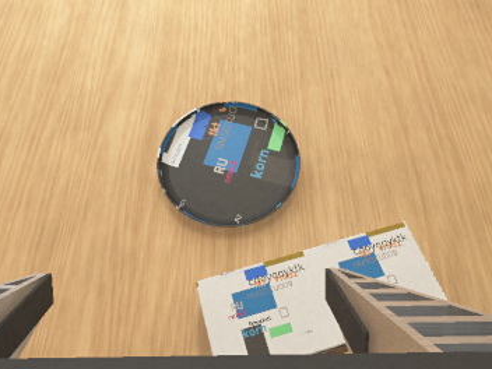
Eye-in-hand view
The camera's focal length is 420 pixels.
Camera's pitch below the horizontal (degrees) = 64
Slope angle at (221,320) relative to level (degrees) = 0
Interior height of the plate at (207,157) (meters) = 0.009
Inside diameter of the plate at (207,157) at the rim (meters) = 0.129
